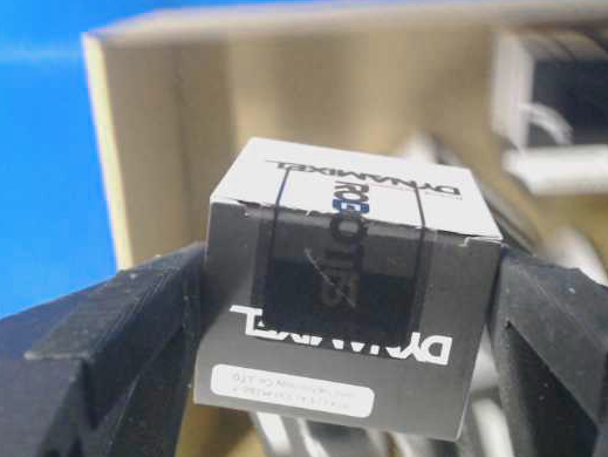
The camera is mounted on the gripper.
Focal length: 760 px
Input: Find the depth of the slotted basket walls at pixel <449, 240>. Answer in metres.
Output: No slotted basket walls in view
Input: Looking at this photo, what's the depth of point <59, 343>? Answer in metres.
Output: 0.091 m
